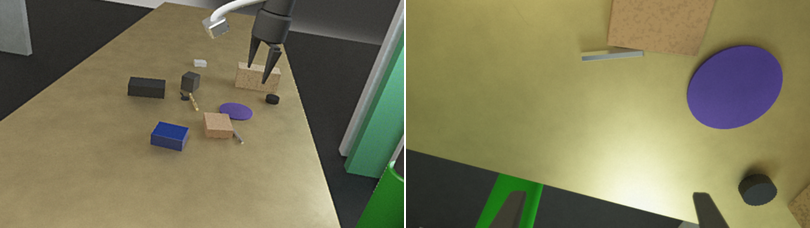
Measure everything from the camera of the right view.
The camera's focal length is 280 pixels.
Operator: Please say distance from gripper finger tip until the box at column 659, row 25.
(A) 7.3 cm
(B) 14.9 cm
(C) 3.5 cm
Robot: B
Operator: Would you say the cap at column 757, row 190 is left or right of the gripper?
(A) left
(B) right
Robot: B
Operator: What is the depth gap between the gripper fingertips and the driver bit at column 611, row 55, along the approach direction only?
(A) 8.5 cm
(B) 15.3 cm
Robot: B
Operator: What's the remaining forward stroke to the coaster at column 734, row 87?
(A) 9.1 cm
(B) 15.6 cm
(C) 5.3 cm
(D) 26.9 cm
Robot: B
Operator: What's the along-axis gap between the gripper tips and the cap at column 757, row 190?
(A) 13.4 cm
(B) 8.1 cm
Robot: A
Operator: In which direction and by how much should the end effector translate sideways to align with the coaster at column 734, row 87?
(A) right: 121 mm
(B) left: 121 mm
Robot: A
